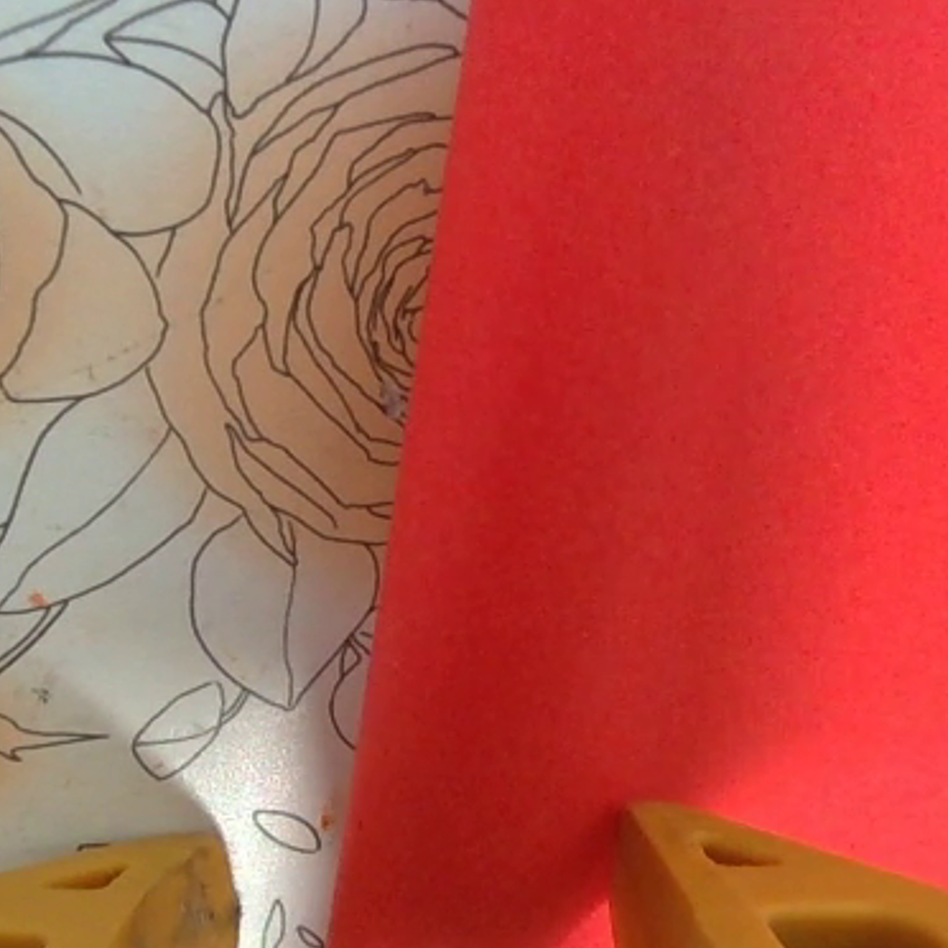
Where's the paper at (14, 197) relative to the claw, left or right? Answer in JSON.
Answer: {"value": "left"}
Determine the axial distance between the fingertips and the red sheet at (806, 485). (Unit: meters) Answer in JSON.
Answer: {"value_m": 0.010}
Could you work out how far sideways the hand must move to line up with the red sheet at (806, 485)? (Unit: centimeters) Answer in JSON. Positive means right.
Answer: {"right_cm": 3.5}
